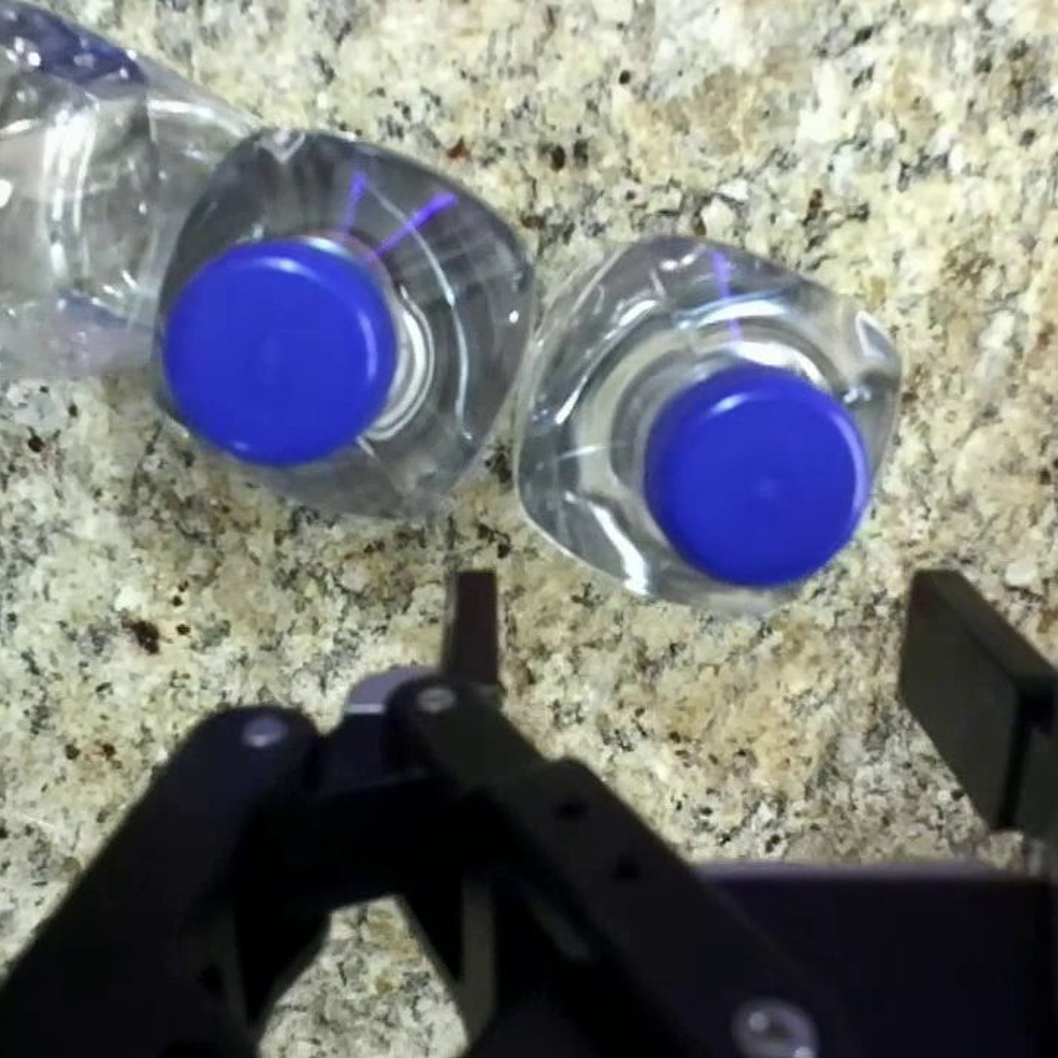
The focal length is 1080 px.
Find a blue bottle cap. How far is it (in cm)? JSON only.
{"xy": [276, 332], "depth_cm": 14.0}
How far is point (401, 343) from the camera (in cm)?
15.9
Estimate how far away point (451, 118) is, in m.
0.304
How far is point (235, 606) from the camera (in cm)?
33.8
